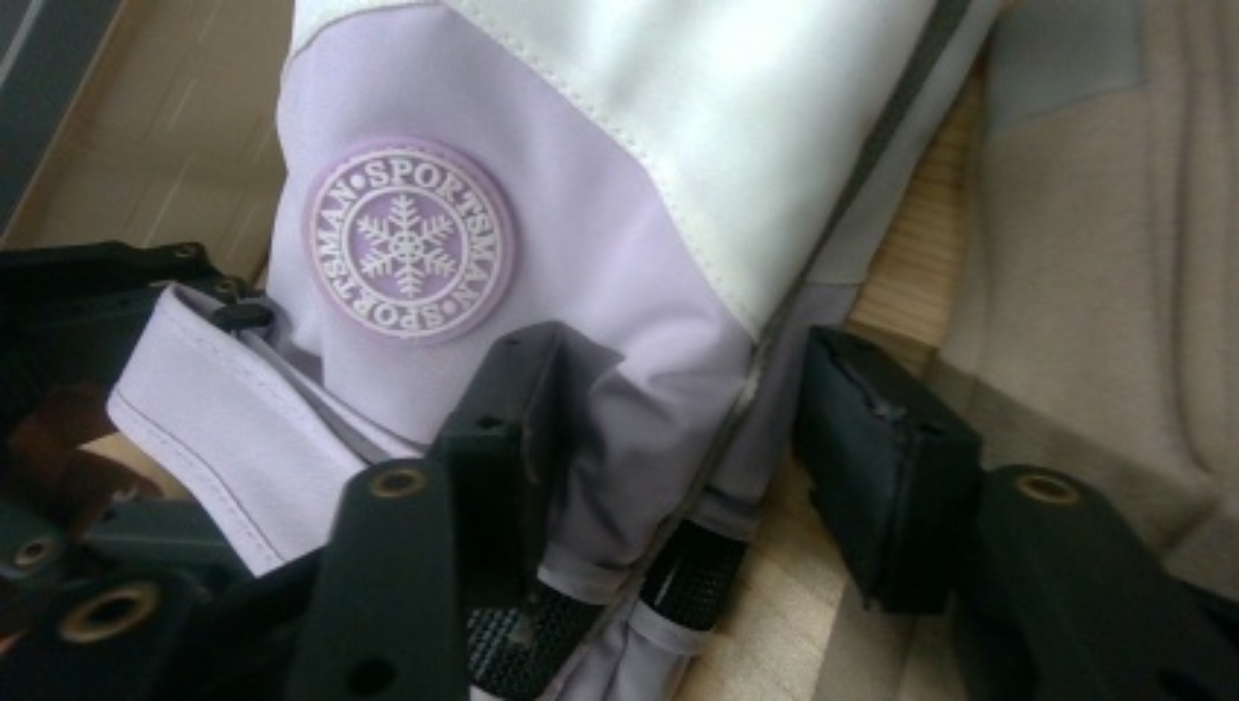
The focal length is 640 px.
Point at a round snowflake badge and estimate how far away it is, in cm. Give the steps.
Location: (407, 243)
Edge pixels: (308, 242), (512, 242)
Apparent span = 512 - 308 = 204 px
Actual span: about 3.2 cm
Distance from the camera = focal length * actual span / apparent span = 640 * 3.2 / 204 = 10.0 cm
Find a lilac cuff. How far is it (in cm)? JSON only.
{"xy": [615, 363], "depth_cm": 9.1}
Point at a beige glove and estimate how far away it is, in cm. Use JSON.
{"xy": [1111, 264], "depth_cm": 8.1}
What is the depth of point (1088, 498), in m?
0.062
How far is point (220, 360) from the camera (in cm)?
10.2
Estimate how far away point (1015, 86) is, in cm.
9.4
